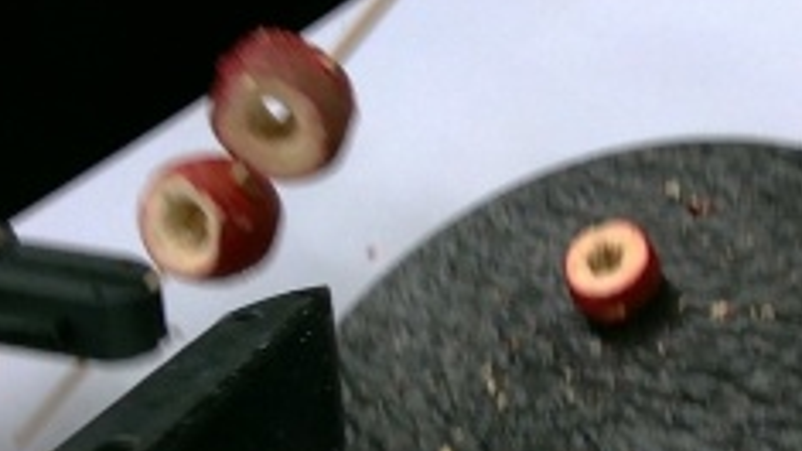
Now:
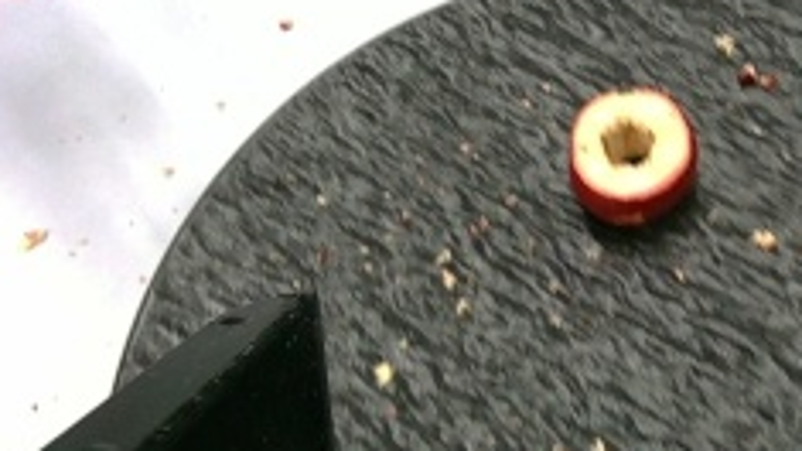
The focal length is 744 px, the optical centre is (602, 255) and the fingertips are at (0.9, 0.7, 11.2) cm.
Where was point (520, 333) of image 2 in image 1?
[546, 410]
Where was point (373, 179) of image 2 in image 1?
[432, 326]
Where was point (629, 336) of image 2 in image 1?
[627, 396]
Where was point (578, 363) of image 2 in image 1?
[590, 423]
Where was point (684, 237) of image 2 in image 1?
[662, 321]
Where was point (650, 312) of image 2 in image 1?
[640, 376]
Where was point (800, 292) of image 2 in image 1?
[752, 339]
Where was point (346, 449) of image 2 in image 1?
out of view
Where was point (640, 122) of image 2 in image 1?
[611, 239]
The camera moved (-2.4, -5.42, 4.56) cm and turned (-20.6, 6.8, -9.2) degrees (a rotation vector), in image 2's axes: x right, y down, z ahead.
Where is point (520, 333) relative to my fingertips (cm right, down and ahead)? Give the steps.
Match in image 1: (546, 410)
Lens distortion: small
With the camera's turn undone = (546, 410) rotated by (20.6, -6.8, 9.2) degrees = (453, 122)
Disparity in y = 122 - 333 = -211 px
Pixels from centre = 122 - 255 = -133 px
Depth = (focal length * move down - pixels from centre * move ahead) / disparity = (744 * (-5.42) - (-133) * 4.56) / (-211) = (-4032.48 - (-606.48)) / (-211) = -3426 / (-211) = 16.2 cm
Right of the camera = (x - centre x) * depth / focal length = (520 - 602) * 16.2 / 744 = -1.8 cm
Down from the camera = (y - centre y) * depth / focal length = (333 - 255) * 16.2 / 744 = 1.7 cm
From the fingertips = (right, down, depth) - fingertips = (-1.8, 1.7, 16.2) - (0.9, 0.7, 11.2) = (-2.7, 1.0, 5.0) cm
If I closed now, would that point be between the fingertips? no
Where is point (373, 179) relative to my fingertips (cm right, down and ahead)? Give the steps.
Match in image 1: (432, 326)
Lens distortion: small
With the camera's turn undone = (432, 326) rotated by (20.6, -6.8, 9.2) degrees = (339, 13)
Disparity in y = 13 - 179 = -166 px
Pixels from centre = 13 - 255 = -242 px
Depth = (focal length * move down - pixels from centre * move ahead) / disparity = (744 * (-5.42) - (-242) * 4.56) / (-166) = (-4032.48 - (-1103.52)) / (-166) = -2928.96 / (-166) = 17.6 cm
Right of the camera = (x - centre x) * depth / focal length = (373 - 602) * 17.6 / 744 = -5.4 cm
Down from the camera = (y - centre y) * depth / focal length = (179 - 255) * 17.6 / 744 = -1.8 cm
From the fingertips = (right, down, depth) - fingertips = (-5.4, -1.8, 17.6) - (0.9, 0.7, 11.2) = (-6.3, -2.5, 6.4) cm
If I closed now, would that point be between the fingertips? no
